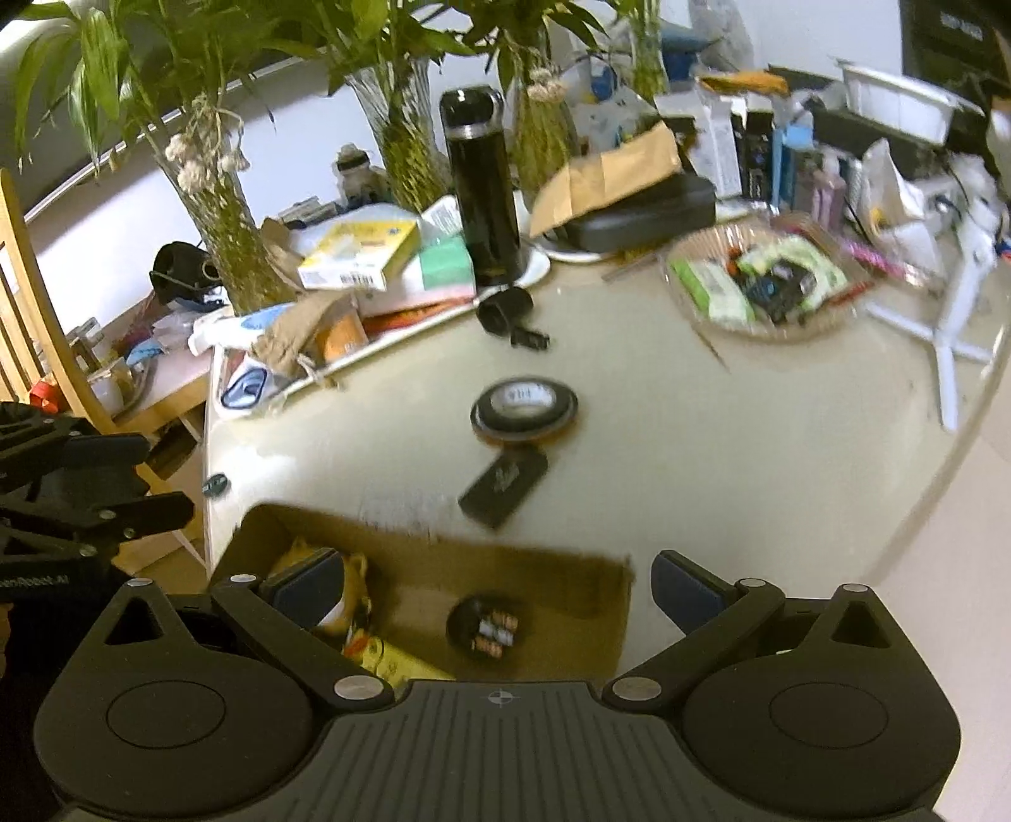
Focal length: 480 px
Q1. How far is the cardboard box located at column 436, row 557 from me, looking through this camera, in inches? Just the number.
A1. 10.3

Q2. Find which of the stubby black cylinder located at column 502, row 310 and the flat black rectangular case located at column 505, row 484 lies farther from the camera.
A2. stubby black cylinder

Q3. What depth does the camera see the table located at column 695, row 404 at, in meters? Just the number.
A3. 0.380

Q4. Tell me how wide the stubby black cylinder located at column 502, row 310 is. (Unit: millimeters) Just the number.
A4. 58

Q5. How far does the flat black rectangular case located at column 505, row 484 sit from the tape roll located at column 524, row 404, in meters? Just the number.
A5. 0.074

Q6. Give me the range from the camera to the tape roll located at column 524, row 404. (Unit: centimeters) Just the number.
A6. 37.7

